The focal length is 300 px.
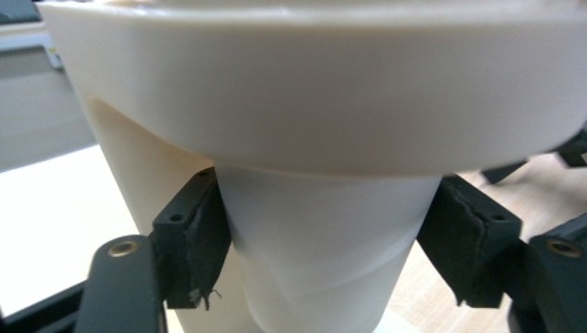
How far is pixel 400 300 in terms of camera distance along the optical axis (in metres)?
0.211

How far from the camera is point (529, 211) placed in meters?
0.275

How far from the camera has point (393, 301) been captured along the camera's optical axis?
211mm

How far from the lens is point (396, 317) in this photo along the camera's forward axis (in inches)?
7.87

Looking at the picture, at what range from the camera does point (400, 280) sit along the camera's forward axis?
0.738 feet

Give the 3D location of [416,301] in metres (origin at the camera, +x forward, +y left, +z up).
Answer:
(0.209, -0.085, -0.094)

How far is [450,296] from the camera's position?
8.24 inches

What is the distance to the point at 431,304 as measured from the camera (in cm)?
20.5

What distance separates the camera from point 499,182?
320 millimetres

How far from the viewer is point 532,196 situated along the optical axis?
293 millimetres

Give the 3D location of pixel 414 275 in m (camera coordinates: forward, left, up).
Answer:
(0.228, -0.092, -0.083)
